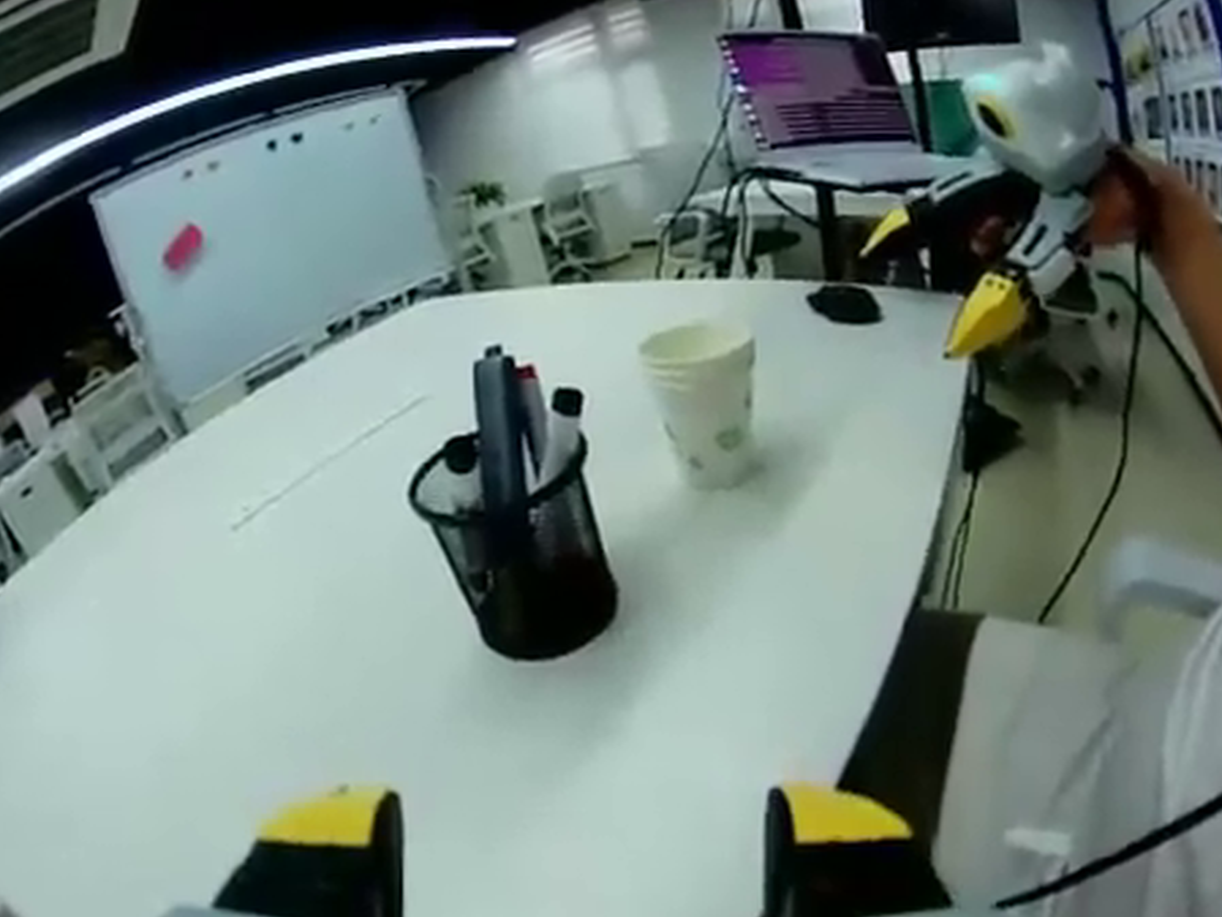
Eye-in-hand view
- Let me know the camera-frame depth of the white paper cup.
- Measured from the camera, the white paper cup is 33.0 cm away.
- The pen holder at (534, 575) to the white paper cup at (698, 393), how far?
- The white paper cup at (698, 393) lies at a distance from the pen holder at (534, 575) of about 15.2 cm.
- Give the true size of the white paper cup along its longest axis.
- The overall length of the white paper cup works out to 11.1 cm.
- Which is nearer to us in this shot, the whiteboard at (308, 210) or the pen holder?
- Of the two, the whiteboard at (308, 210) and the pen holder, the one nearest the camera is the pen holder.
